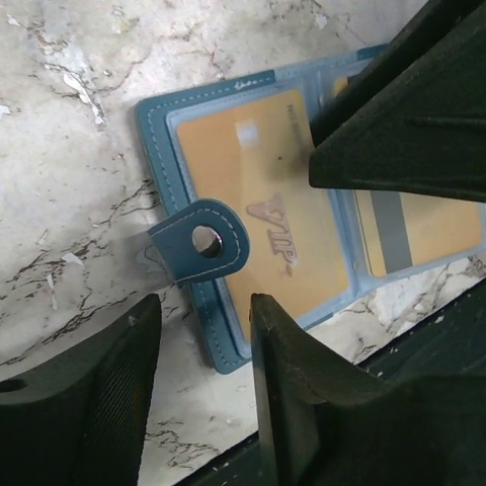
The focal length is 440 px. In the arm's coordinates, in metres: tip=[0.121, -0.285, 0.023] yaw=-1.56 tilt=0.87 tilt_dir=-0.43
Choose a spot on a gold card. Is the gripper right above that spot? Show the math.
Gold card: pixel (248, 147)
Going straight down, the gripper lands at: (192, 296)
Gap right in the picture ≈ 0.022 m
Gap up in the picture ≈ 0.054 m
Picture right, in the arm's axes = (cos(yaw), sin(yaw)) = (cos(-1.56), sin(-1.56)) = (0.011, -1.000)
Picture up, in the arm's axes = (-sin(yaw), cos(yaw)) = (1.000, 0.011)
Move = gap right · picture right + gap up · picture up = 0.022 · (0.011, -1.000) + 0.054 · (1.000, 0.011) = (0.054, -0.021) m
Goal = tip + move = (0.121, -0.285) + (0.054, -0.021) = (0.175, -0.306) m
Length of the move = √(0.054² + (-0.021)²) = 0.058 m
Lined up (within 0.02 m)? 0.058 ≥ 0.02, so no
